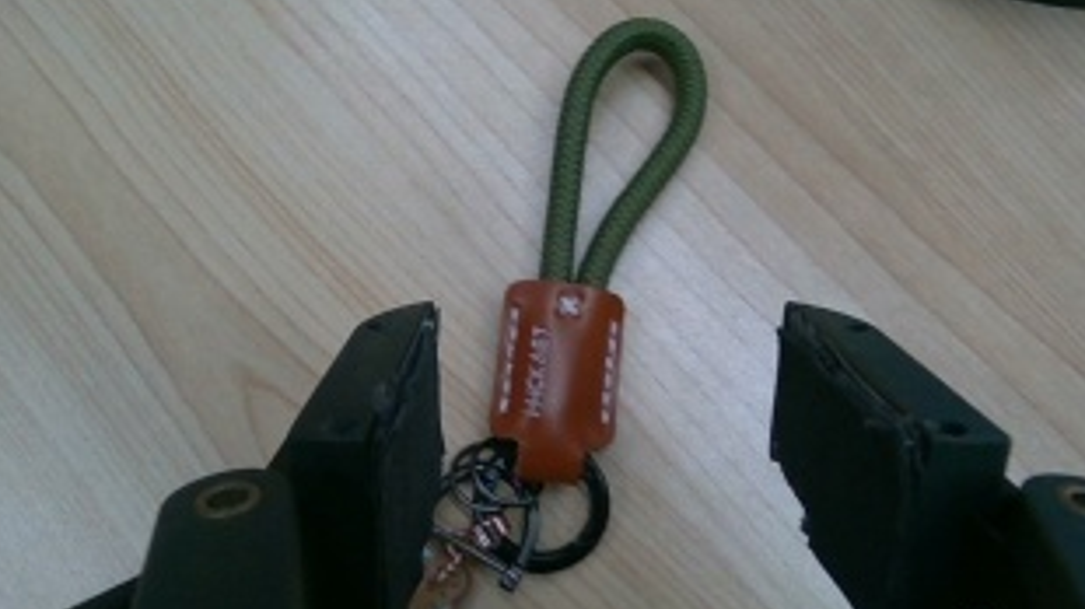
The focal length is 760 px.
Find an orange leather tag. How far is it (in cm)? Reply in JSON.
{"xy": [554, 414], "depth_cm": 14.9}
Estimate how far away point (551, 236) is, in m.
0.16
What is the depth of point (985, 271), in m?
0.17
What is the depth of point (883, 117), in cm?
17.6
